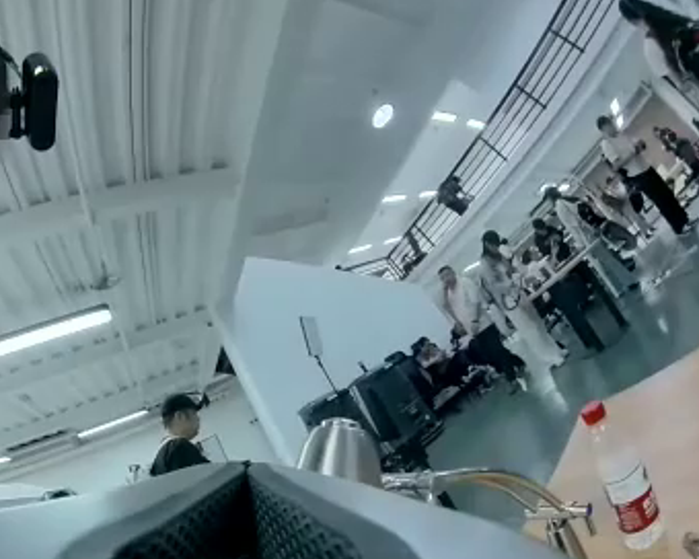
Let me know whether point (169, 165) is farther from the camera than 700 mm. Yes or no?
yes
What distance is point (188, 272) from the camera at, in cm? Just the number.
237.2
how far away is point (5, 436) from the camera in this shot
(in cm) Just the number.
197.4
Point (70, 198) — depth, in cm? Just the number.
119.5
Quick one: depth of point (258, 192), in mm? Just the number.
1898
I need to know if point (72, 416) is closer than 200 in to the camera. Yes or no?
yes
